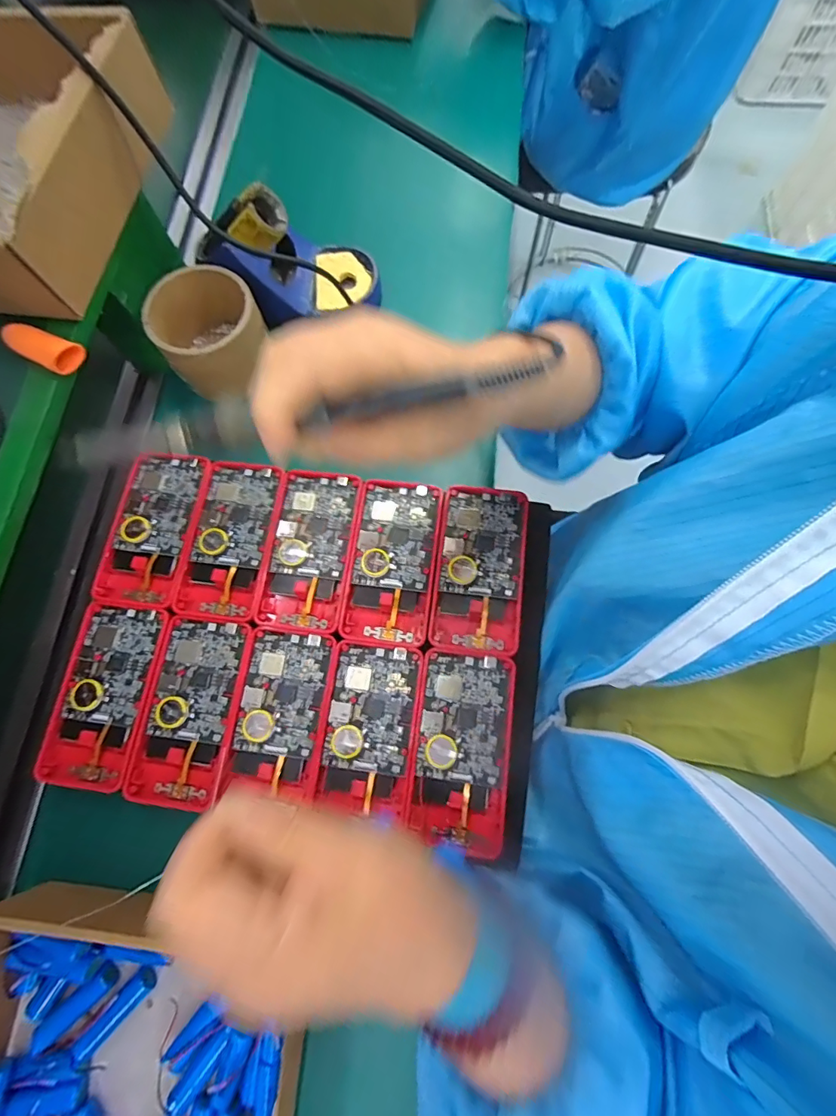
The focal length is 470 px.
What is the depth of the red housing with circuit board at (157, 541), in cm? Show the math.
Opposite edges: (170, 456), (127, 606)
Actual size ≈ 12.0 cm
Apparent size = √((170 - 127)² + (606 - 456)²) = 156 px
Depth = focal length · actual size / apparent size = 470 · 12.0 / 156 = 36.2 cm
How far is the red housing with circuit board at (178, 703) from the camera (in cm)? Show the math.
Opposite edges: (208, 620), (164, 807)
Actual size ≈ 13.2 cm
Apparent size = √((208 - 164)² + (807 - 620)²) = 192 px
Depth = focal length · actual size / apparent size = 470 · 13.2 / 192 = 32.3 cm
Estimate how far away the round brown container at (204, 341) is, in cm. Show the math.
Opposite edges: (210, 265), (210, 401)
Actual size ≈ 11.3 cm
Apparent size = 401 - 265 = 136 px
Depth = focal length · actual size / apparent size = 470 · 11.3 / 136 = 39.1 cm
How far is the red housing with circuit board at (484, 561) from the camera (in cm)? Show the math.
Opposite edges: (490, 488), (472, 650)
Actual size ≈ 11.8 cm
Apparent size = √((490 - 472)² + (650 - 488)²) = 163 px
Depth = focal length · actual size / apparent size = 470 · 11.8 / 163 = 34.0 cm
